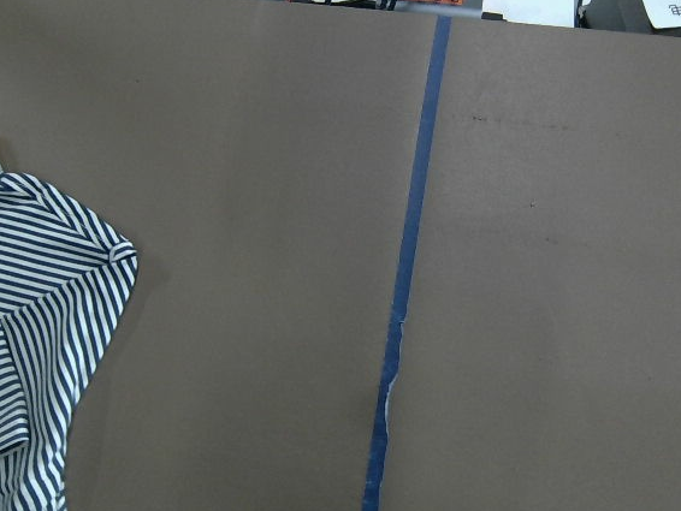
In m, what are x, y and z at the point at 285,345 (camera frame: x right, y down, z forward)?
(-0.035, 0.057, 0.355)

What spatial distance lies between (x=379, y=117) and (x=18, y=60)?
27.9 centimetres

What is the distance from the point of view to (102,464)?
351 millimetres

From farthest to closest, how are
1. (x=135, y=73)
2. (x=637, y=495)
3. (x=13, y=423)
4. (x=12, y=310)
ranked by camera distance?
1. (x=135, y=73)
2. (x=12, y=310)
3. (x=13, y=423)
4. (x=637, y=495)

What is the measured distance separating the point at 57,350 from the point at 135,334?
0.048m

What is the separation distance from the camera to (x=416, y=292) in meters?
0.356

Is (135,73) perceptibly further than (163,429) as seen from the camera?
Yes

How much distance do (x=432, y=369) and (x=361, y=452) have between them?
6.6 centimetres

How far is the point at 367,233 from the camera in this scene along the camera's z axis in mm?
367

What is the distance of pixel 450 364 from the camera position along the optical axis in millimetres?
343

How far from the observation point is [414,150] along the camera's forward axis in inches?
14.86

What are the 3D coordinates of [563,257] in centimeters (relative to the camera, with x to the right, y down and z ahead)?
(14.2, 0.2, 35.2)

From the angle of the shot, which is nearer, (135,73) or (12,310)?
(12,310)

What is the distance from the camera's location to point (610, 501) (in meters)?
0.318

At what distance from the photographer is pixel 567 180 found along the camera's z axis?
0.364 metres

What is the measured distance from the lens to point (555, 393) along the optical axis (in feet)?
1.097

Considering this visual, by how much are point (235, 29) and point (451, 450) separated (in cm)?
32.8

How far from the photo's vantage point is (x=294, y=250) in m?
0.369

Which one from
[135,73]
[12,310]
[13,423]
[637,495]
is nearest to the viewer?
[637,495]

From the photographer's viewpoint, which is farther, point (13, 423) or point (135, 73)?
point (135, 73)

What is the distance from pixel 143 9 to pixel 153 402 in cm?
29.1

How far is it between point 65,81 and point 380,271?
276mm

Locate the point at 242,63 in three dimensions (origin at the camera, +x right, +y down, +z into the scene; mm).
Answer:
(-72, -141, 405)
